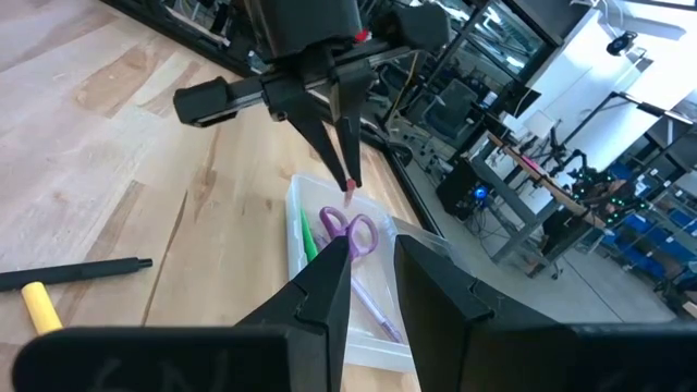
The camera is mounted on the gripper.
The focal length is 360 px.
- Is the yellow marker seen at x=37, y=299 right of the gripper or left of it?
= left
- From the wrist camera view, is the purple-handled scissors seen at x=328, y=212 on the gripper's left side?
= Yep
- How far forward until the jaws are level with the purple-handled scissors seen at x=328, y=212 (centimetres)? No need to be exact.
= 29
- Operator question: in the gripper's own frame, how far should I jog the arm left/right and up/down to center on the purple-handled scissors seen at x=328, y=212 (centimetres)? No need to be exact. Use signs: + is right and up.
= [-3, -11]
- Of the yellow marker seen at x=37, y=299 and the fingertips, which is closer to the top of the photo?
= The fingertips
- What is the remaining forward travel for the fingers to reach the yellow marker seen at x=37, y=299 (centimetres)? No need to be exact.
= 6
